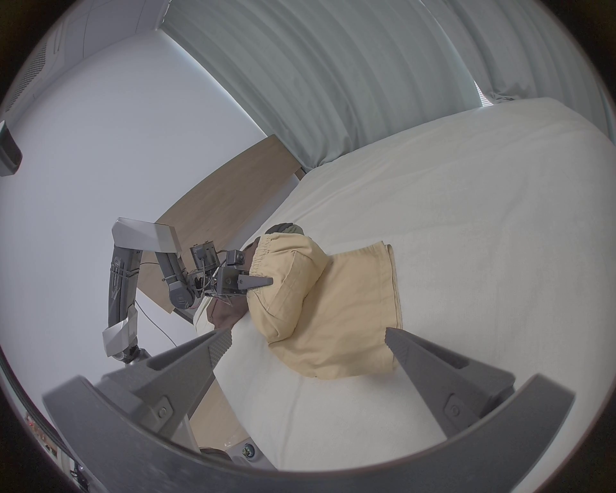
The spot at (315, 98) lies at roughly 93 cm from the camera.
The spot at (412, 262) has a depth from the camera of 26 cm.
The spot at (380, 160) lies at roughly 68 cm from the camera.
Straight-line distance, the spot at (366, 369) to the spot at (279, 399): 17 cm.
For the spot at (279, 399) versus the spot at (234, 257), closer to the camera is the spot at (279, 399).
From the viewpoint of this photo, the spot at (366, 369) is 18 cm away.
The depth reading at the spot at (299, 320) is 32 cm.
